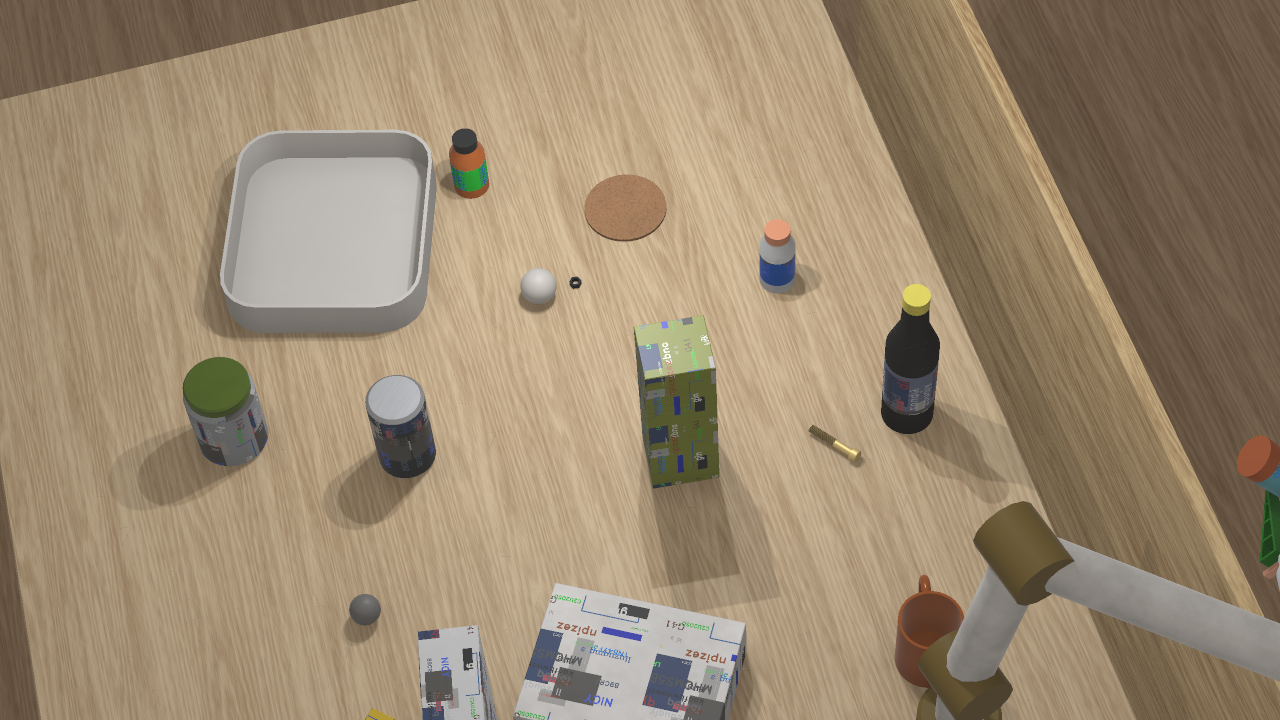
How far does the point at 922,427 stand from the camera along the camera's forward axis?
2.841 m

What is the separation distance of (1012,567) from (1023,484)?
1.523 ft

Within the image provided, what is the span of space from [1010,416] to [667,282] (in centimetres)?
57.7

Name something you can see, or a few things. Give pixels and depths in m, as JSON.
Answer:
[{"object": "box", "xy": [678, 401], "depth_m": 2.678}, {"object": "jar", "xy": [224, 411], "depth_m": 2.768}]

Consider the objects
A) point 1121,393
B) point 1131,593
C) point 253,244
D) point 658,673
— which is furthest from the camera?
point 253,244

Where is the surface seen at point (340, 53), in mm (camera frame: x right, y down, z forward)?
(-386, -395, 3205)

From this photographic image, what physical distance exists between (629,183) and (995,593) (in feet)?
2.865

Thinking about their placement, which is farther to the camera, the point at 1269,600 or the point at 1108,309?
the point at 1269,600

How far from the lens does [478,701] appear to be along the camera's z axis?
7.946ft

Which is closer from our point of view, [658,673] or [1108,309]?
[658,673]

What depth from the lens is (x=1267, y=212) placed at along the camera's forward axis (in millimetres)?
3997

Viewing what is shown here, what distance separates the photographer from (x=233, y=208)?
3.005 metres

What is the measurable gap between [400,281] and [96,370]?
1.226 ft

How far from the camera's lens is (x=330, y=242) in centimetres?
303.1

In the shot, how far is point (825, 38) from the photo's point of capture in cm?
318.3

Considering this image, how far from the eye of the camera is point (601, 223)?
3.027 meters

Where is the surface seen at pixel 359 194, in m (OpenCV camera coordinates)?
(-0.346, -0.204, 3.070)

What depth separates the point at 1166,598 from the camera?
2359mm
